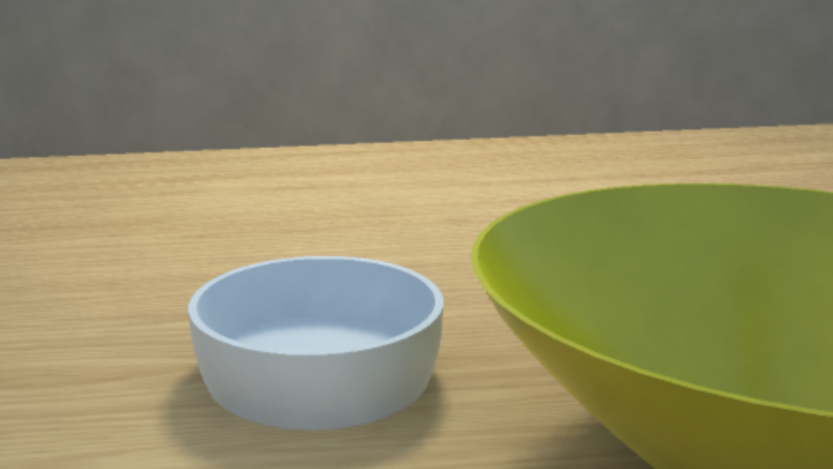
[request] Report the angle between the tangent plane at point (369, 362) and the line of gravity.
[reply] 2 deg
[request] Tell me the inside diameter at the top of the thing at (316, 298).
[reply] 116 mm
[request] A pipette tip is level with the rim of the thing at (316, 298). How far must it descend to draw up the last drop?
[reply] 32 mm
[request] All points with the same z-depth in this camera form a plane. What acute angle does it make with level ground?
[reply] 72 deg
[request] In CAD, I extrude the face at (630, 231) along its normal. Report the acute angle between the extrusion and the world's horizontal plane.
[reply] 37 deg
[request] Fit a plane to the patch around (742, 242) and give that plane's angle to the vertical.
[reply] 40 deg
